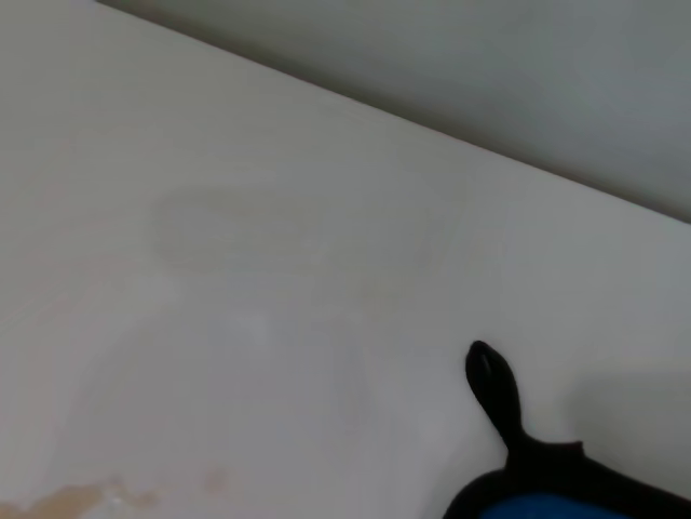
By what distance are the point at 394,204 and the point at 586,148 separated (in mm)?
129

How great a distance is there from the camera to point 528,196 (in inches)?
13.87

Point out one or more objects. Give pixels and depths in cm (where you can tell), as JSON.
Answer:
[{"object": "rag", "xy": [540, 508]}, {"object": "stains", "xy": [80, 500], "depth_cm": 26.3}]

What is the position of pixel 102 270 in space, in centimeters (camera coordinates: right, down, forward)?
(-12.0, 0.5, 31.4)

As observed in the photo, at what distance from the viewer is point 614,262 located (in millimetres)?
338

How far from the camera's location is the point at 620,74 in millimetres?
327

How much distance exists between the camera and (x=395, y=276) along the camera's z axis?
1.031 ft

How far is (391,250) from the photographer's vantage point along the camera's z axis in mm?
320

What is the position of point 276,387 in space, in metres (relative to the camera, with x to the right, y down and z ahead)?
(-0.033, 0.055, 0.286)

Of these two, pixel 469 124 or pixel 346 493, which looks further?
pixel 469 124

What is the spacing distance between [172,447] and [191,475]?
0.58 inches

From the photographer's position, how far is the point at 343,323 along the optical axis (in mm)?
300

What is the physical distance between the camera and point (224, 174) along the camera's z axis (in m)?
0.34

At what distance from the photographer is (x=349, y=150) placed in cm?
34.8

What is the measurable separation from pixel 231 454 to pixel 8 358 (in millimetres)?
111

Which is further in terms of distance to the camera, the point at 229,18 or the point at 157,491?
the point at 229,18

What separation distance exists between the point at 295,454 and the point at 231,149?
0.16 meters
